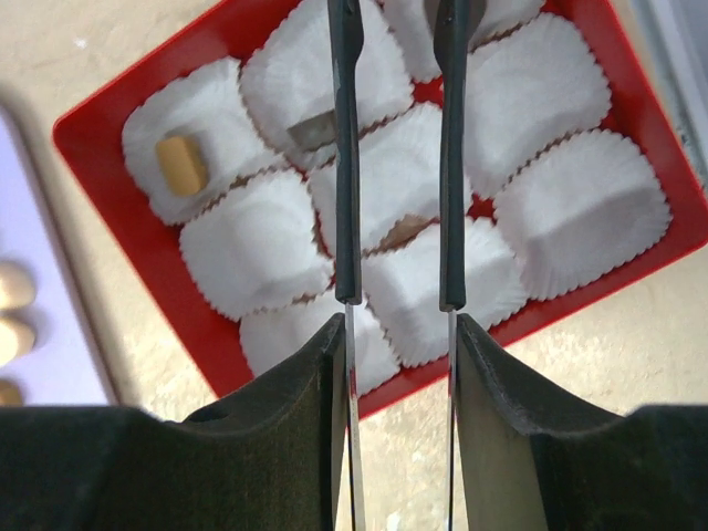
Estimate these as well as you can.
Operator: Where does the lilac plastic tray at x=58, y=373 sit, left or right, with respect to the gripper? Return JSON.
Robot: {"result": "left"}
Operator: How far must you still advance to be level with the red box at x=230, y=32 (cm)? Return JSON.
Robot: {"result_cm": 16.0}
Operator: how far ahead along the gripper direction is the lilac plastic tray at x=58, y=373
Give it in cm. Return JSON.
Robot: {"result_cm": 6.2}
Operator: Side of the red box at x=230, y=32 with respect to the end effector: left or right? Return JSON.
Robot: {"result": "left"}
